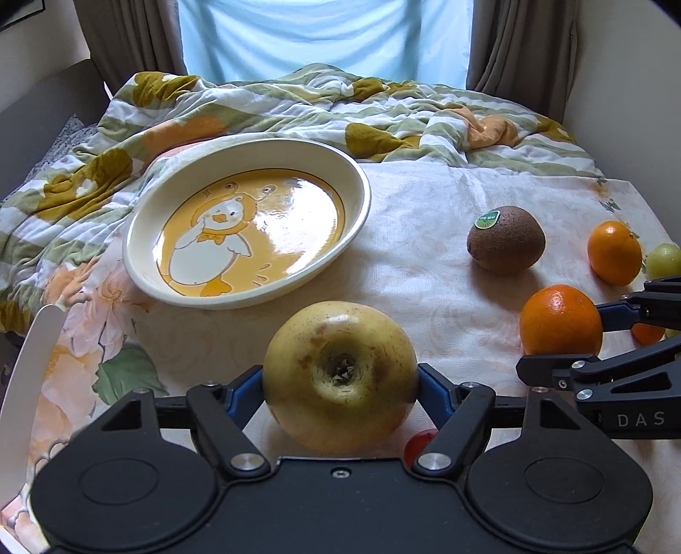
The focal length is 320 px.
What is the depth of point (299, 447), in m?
0.151
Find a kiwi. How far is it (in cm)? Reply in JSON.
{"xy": [507, 241], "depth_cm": 19.2}
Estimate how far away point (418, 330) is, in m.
0.189
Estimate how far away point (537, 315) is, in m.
0.155
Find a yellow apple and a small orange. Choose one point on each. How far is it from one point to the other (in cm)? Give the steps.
Yellow apple: pixel (339, 368), depth ≈ 11.9 cm
Small orange: pixel (559, 318), depth ≈ 14.5 cm
Offset in the image plane ≈ 12.2 cm
Depth offset = 14.5 - 11.9 = 2.6 cm
Straight-line distance = sqrt(offset in the image plane^2 + depth offset^2) = sqrt(12.2^2 + 2.6^2) = 12.5 cm
